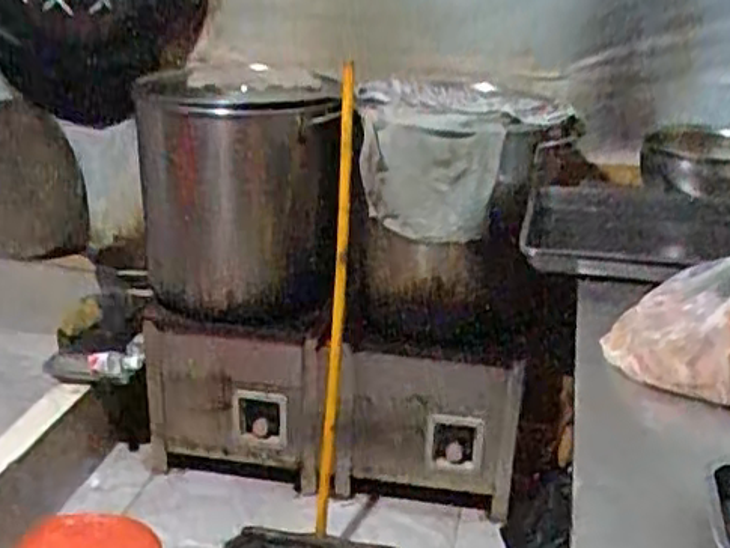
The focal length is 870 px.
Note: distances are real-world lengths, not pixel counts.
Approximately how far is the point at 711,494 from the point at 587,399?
1.273 feet

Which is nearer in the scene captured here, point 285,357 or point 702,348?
point 702,348

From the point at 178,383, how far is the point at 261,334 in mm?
289

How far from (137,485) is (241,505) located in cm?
36.9

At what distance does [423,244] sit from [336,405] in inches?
21.93

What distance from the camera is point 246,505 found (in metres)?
2.434

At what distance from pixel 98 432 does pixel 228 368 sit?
0.445 metres

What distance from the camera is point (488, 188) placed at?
2.653 m

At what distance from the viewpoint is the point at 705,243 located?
2342 millimetres

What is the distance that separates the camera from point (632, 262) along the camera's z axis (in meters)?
1.864

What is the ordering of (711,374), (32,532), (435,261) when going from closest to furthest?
(711,374), (32,532), (435,261)

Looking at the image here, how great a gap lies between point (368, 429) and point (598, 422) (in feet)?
4.082

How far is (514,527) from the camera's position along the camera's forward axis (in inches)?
95.66

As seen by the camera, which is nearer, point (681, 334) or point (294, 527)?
point (681, 334)

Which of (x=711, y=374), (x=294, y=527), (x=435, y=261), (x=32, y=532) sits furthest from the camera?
(x=435, y=261)

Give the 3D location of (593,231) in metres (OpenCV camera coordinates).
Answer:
(0.584, -0.110, 2.206)

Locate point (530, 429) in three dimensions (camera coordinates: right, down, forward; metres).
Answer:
(0.473, 0.445, 2.473)

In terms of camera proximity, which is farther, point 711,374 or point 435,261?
point 435,261

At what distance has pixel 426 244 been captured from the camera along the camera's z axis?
2.648m

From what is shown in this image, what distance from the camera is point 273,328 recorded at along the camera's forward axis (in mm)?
2684

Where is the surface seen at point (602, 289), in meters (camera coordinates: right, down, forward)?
(0.525, 0.035, 1.906)

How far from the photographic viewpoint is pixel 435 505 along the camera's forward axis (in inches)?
100.19

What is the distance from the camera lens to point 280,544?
7.474 feet
